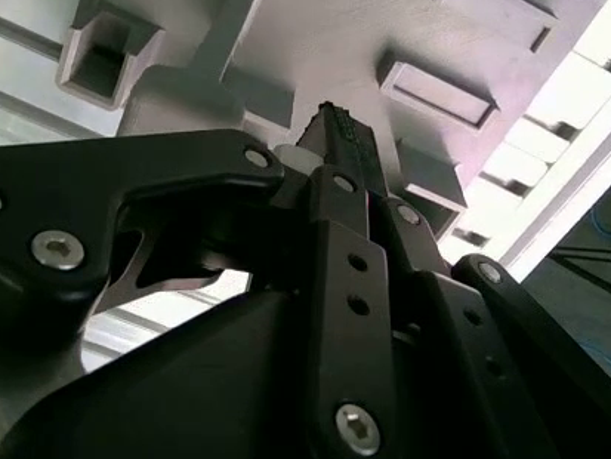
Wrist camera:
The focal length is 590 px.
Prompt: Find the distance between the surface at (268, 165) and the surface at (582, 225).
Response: Roughly 134.5 cm.

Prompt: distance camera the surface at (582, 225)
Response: Its depth is about 131.3 cm.

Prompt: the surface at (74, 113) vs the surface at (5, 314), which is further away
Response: The surface at (74, 113) is deeper.

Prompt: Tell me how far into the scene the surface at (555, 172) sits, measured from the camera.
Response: Maybe 31.8 cm.

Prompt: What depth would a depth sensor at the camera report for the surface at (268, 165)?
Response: 12.0 cm.

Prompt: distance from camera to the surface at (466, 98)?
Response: About 27.8 cm.

